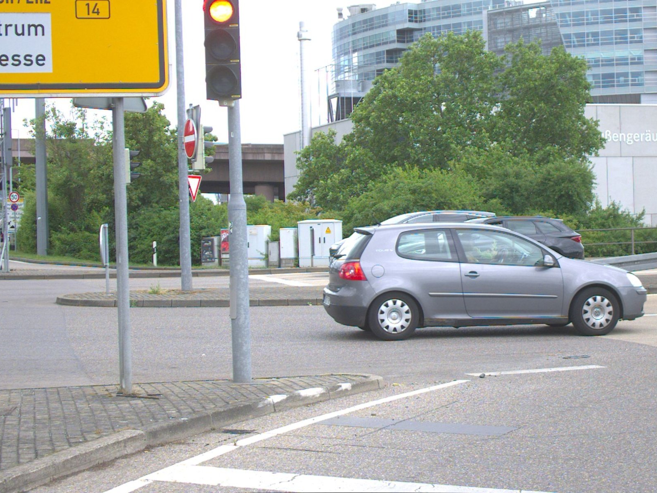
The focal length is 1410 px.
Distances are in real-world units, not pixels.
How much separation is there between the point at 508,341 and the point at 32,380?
6323mm

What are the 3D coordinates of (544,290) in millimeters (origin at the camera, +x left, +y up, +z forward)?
(-2680, -540, 17465)

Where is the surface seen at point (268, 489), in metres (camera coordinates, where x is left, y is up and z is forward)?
(0.33, -1.34, 7.80)

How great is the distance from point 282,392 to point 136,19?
322 centimetres

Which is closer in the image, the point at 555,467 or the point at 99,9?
the point at 555,467

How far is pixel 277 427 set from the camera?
33.1 feet

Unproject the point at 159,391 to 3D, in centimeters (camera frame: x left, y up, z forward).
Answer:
(141, -120, 1174)

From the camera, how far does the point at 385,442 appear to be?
9.49 meters

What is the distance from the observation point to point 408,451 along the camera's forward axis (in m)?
9.03

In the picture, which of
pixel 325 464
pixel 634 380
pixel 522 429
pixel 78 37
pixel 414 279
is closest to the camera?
pixel 325 464

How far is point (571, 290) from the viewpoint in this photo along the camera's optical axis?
17.7 metres

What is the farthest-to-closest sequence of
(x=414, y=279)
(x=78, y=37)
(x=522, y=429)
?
(x=414, y=279) → (x=78, y=37) → (x=522, y=429)

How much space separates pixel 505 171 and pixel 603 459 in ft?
152

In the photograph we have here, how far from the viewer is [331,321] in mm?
17269

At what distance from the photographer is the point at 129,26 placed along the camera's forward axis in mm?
11121

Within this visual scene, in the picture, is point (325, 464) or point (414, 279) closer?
point (325, 464)

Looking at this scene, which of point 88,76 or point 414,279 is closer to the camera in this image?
point 88,76

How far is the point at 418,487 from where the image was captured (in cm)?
791

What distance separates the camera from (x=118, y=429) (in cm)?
927

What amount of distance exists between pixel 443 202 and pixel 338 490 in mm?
44416

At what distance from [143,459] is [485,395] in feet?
14.4

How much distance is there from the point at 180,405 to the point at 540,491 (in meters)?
3.60

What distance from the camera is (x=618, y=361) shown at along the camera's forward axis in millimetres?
15096
